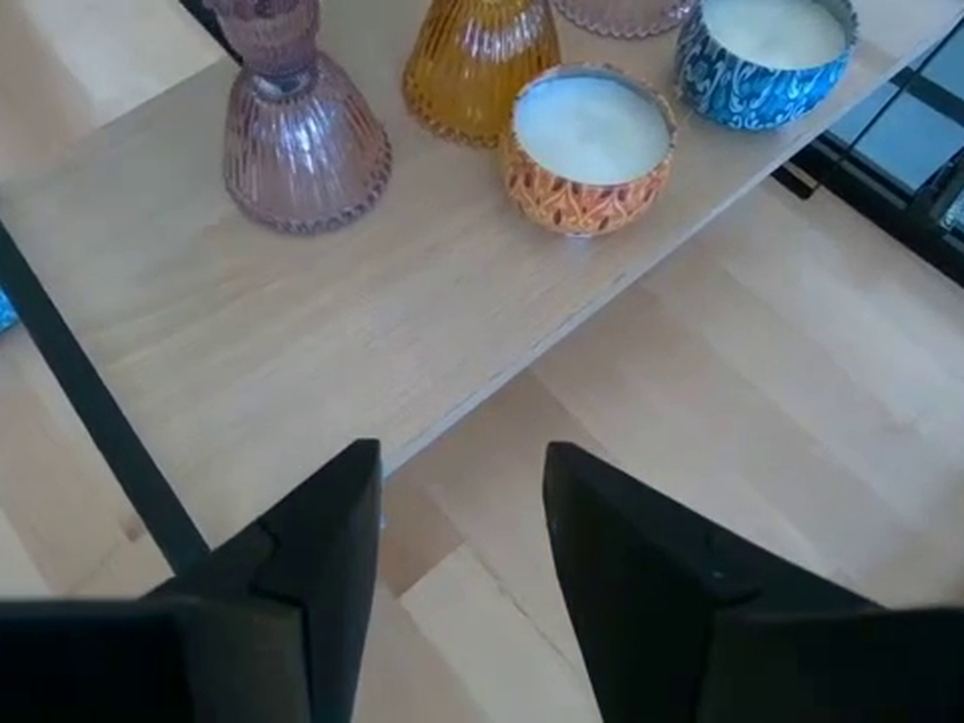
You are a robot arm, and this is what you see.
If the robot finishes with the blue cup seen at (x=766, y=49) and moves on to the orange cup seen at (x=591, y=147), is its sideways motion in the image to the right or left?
left

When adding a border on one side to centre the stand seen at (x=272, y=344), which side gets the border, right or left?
left

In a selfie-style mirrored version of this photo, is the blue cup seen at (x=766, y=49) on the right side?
no

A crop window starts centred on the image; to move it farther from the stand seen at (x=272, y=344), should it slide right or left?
right

